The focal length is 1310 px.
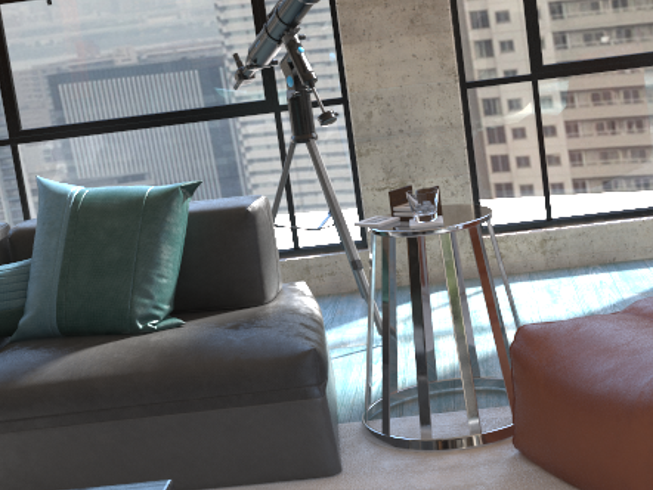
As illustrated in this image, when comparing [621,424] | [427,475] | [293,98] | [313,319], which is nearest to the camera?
[621,424]

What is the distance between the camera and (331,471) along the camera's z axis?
3528mm

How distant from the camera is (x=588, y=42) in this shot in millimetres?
5374

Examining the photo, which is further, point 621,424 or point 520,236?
point 520,236

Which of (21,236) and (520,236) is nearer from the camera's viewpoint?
(21,236)

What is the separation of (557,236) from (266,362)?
7.53 feet

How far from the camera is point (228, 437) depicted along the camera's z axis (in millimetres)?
3533

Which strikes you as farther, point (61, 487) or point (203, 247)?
point (203, 247)

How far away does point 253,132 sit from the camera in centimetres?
558

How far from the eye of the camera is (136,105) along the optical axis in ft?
18.4

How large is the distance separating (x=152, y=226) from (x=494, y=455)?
118 centimetres

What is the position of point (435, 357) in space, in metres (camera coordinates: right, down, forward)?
(0.34, 0.35, 4.08)

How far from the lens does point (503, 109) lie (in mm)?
5464

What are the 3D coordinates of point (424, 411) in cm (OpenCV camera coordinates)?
(27, 46, 361)

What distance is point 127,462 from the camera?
11.7 ft

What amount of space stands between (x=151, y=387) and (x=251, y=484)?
0.38m

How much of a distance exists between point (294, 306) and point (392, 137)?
5.39ft

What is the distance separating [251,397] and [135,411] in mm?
318

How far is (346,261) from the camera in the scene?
559 centimetres

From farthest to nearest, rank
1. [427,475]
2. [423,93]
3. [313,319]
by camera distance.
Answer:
1. [423,93]
2. [313,319]
3. [427,475]

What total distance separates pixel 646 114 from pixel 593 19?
17.9 inches

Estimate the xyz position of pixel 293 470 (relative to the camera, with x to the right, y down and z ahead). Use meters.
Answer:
(-0.09, 0.60, 3.53)

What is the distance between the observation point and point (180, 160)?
5638mm
